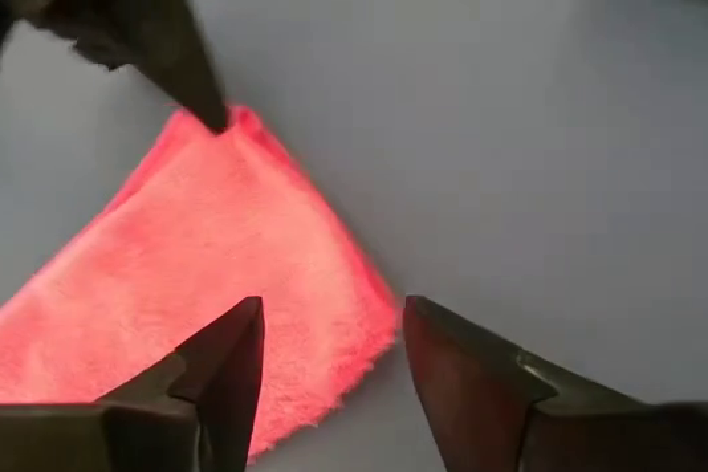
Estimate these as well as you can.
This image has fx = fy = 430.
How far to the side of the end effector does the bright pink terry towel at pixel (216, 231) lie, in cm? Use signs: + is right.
-4.5
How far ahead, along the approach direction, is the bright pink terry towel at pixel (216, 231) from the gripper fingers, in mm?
89
